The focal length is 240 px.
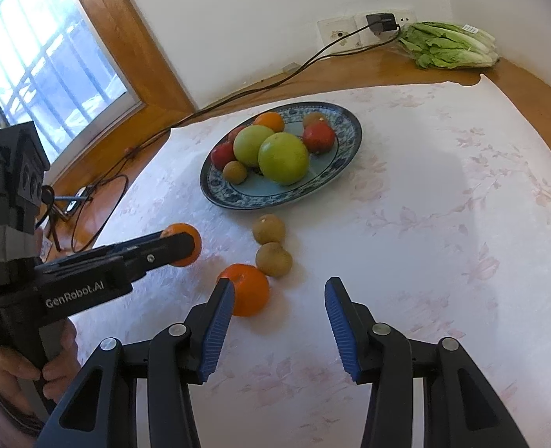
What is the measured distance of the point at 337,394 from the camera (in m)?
0.109

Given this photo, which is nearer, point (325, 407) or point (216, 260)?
point (325, 407)

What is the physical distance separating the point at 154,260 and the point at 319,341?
0.115 meters

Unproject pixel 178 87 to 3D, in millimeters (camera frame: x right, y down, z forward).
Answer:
(-219, -303, 447)

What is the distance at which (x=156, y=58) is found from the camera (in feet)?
1.247

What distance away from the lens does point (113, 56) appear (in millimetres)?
341

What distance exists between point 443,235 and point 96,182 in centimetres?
73.8

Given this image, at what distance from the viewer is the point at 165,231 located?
174 mm

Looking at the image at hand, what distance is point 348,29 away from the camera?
1.299 feet

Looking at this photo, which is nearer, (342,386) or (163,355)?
(163,355)

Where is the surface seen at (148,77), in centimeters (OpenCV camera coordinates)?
(-28.0, -31.8, 40.6)

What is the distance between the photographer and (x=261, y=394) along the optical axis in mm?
122

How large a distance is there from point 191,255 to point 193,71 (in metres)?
0.460

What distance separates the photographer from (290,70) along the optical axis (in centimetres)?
45.3

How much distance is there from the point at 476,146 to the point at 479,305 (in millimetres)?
153

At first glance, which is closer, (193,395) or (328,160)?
(193,395)

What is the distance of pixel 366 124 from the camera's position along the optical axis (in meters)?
0.241

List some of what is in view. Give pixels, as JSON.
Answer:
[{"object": "wood-framed window", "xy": [37, 63]}, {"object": "plugged-in charger", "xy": [381, 21]}]
